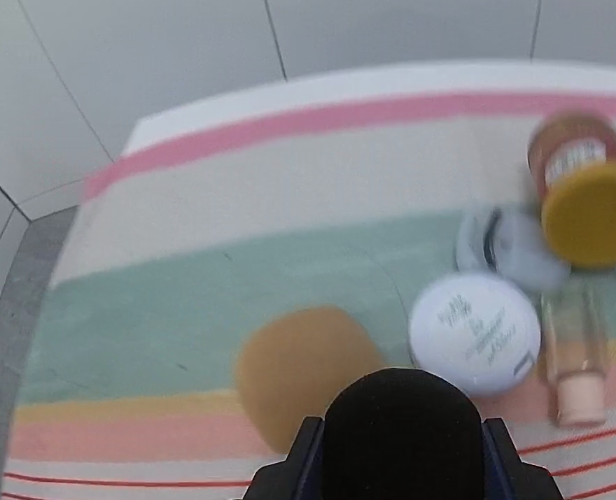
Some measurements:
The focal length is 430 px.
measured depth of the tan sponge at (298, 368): 176 millimetres
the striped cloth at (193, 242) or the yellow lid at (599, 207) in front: the yellow lid
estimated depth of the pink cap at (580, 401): 136 millimetres
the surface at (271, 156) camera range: 275 millimetres
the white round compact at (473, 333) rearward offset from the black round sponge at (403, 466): 62 millimetres
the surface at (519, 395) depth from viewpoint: 155 millimetres
